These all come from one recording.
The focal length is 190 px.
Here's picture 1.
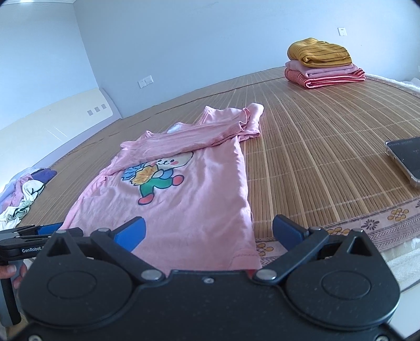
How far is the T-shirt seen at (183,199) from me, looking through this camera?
22.4 cm
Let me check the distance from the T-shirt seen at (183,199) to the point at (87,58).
255.6 cm
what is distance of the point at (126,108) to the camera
204.0 cm
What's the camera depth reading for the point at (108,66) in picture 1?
180.0 cm
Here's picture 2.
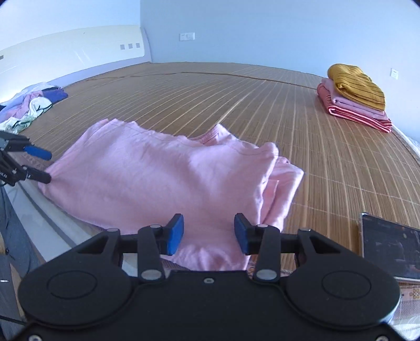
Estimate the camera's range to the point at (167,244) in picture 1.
17.2 cm
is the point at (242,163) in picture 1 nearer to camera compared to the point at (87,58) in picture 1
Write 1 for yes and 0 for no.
1
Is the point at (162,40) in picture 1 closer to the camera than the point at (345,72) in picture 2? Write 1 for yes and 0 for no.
0
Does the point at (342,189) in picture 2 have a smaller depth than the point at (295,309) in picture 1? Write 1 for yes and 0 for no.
0
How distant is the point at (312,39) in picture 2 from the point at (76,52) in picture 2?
202.5 cm
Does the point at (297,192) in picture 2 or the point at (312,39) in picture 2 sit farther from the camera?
the point at (312,39) in picture 2
